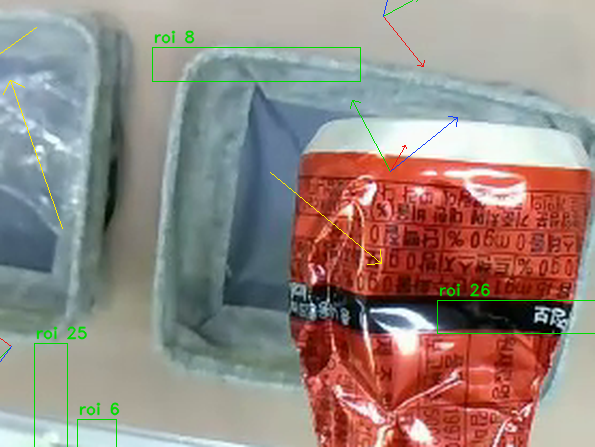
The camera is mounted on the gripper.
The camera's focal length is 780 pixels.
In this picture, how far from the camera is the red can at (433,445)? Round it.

I'd say 11 cm.

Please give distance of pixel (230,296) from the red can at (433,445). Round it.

I get 48 cm.

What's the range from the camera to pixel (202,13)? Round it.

I'd estimate 56 cm.

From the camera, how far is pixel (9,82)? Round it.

I'd estimate 55 cm.

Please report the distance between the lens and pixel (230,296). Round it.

The depth is 59 cm.

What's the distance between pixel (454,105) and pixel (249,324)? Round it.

Approximately 22 cm.

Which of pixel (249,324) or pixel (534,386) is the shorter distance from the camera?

That would be pixel (534,386).

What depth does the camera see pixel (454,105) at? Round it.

That's 55 cm.

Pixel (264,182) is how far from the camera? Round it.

About 57 cm from the camera.

